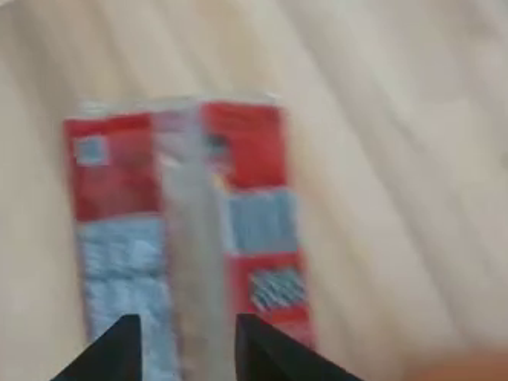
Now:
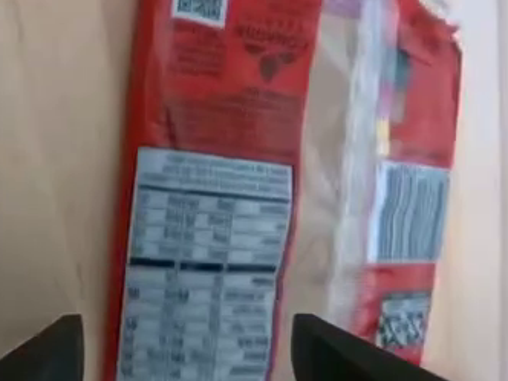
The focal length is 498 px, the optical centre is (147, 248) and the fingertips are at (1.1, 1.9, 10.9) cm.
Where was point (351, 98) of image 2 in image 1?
[188, 172]
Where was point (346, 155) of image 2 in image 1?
[192, 203]
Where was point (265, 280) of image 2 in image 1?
[158, 277]
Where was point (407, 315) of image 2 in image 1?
[280, 284]
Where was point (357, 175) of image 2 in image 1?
[203, 211]
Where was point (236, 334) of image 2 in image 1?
[149, 309]
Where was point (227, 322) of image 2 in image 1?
[142, 303]
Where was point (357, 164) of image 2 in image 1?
[201, 206]
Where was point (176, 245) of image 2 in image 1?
[105, 267]
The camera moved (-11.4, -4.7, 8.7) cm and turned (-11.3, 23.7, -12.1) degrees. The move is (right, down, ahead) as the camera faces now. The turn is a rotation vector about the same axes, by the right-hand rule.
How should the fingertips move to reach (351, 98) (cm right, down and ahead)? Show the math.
In image 1: (188, 172)
Lens distortion: small
With the camera's turn undone = (188, 172) rotated by (11.3, -23.7, 12.1) degrees = (2, 48)
Disparity in x = 2 - 351 = -349 px
Pixels from centre = 2 - 147 = -145 px
Depth = (focal length * move right - pixels from centre * move ahead) / disparity = (498 * (-11.4) - (-145) * 8.7) / (-349) = (-5677.2 - (-1261.5)) / (-349) = -4415.7 / (-349) = 12.7 cm
Right of the camera = (x - centre x) * depth / focal length = (351 - 147) * 12.7 / 498 = 5.2 cm
Down from the camera = (y - centre y) * depth / focal length = (98 - 248) * 12.7 / 498 = -3.8 cm
Offset = (right, down, depth) - fingertips = (5.2, -3.8, 12.7) - (1.1, 1.9, 10.9) = (4.1, -5.7, 1.8) cm
Would closing now pinch that exact spot? no
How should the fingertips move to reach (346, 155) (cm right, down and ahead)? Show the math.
In image 1: (192, 203)
Lens distortion: small
With the camera's turn undone = (192, 203) rotated by (11.3, -23.7, 12.1) degrees = (-1, 84)
Disparity in x = -1 - 346 = -347 px
Pixels from centre = -1 - 147 = -148 px
Depth = (focal length * move right - pixels from centre * move ahead) / disparity = (498 * (-11.4) - (-148) * 8.7) / (-347) = (-5677.2 - (-1287.6)) / (-347) = -4389.6 / (-347) = 12.7 cm
Right of the camera = (x - centre x) * depth / focal length = (346 - 147) * 12.7 / 498 = 5.1 cm
Down from the camera = (y - centre y) * depth / focal length = (155 - 248) * 12.7 / 498 = -2.4 cm
Offset = (right, down, depth) - fingertips = (5.1, -2.4, 12.7) - (1.1, 1.9, 10.9) = (4.0, -4.3, 1.8) cm
Would closing now pinch that exact spot? no
